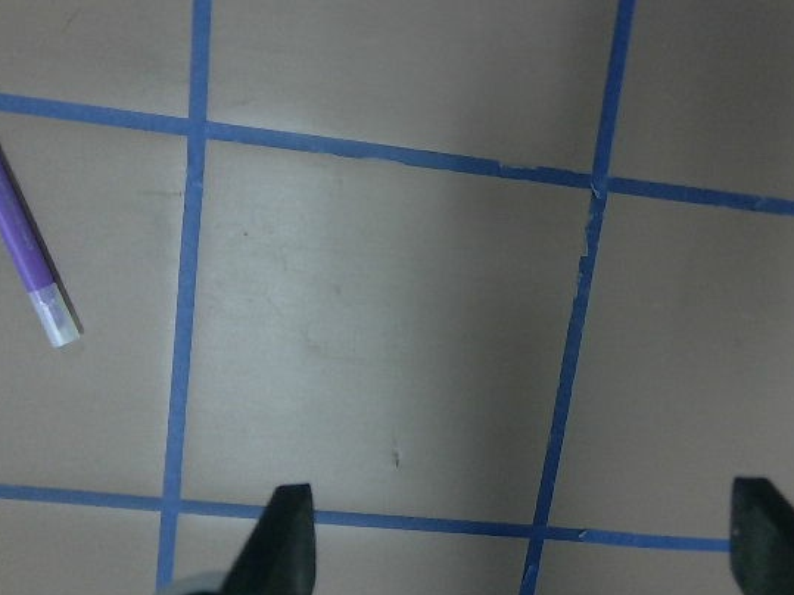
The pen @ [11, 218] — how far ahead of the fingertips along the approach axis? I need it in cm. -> 22.8
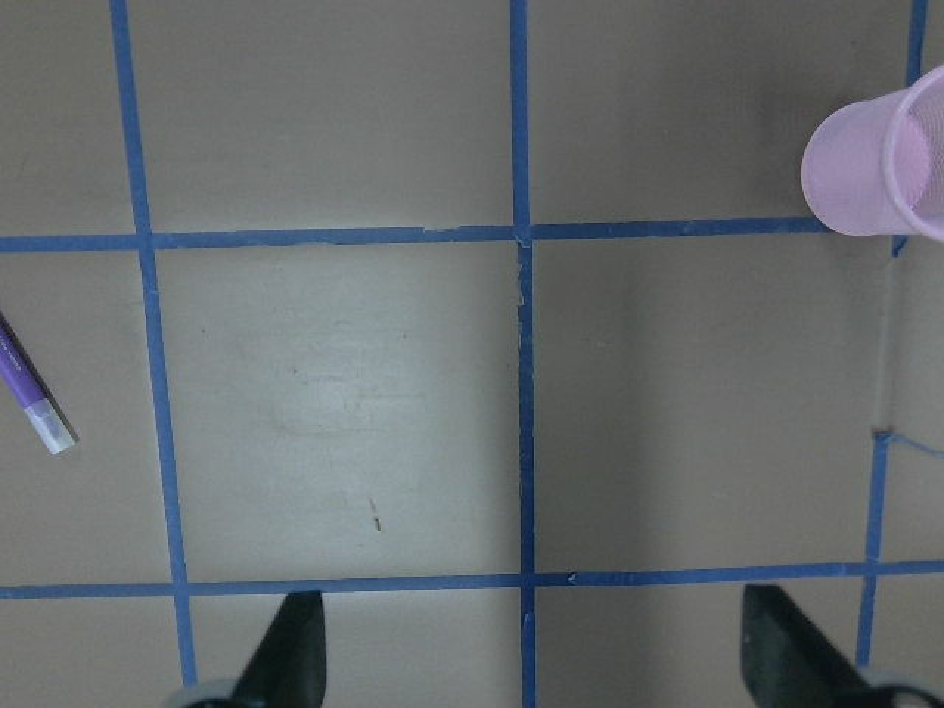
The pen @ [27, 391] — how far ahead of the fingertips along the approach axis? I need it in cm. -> 28.0
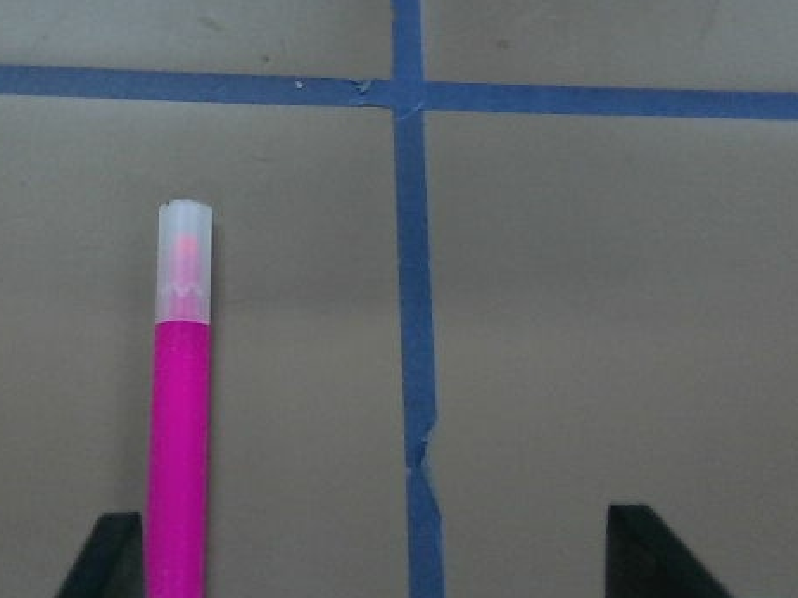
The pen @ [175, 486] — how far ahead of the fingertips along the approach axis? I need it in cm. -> 5.3
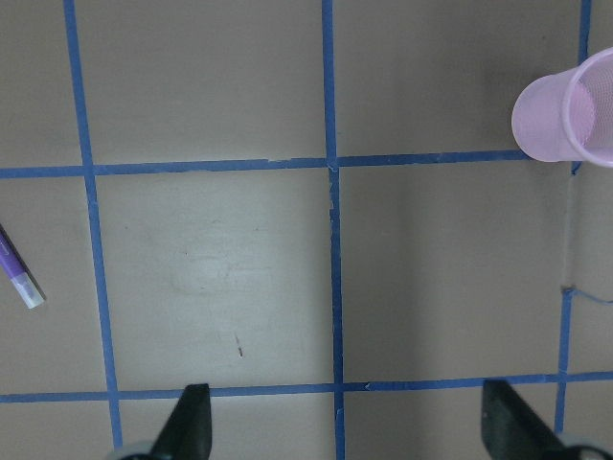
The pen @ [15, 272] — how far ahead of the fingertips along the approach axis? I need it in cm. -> 28.1
